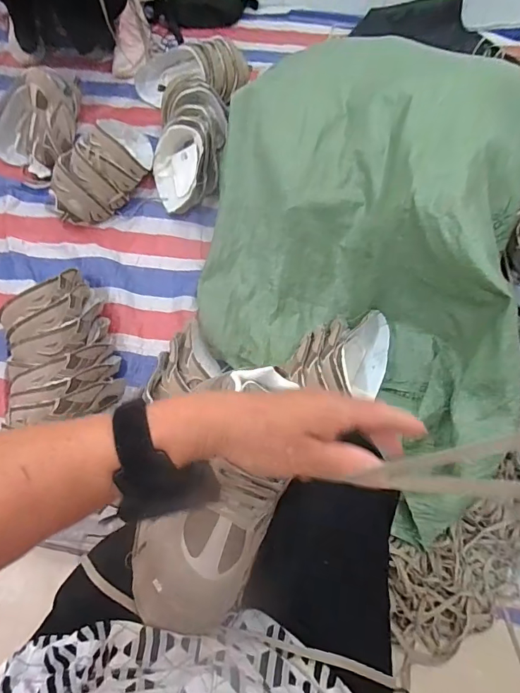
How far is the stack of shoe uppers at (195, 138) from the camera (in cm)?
109.3
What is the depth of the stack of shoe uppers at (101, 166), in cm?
105.7
